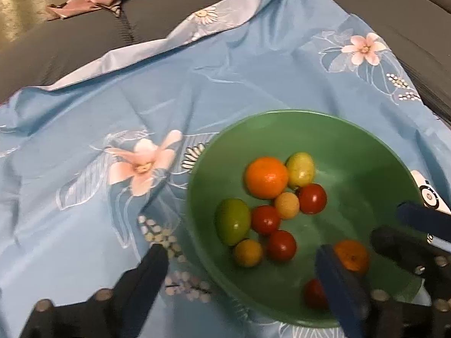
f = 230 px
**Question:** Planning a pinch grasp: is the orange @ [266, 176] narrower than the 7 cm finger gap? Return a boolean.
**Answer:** True

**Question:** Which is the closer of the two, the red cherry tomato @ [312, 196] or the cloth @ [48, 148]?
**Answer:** That's the red cherry tomato.

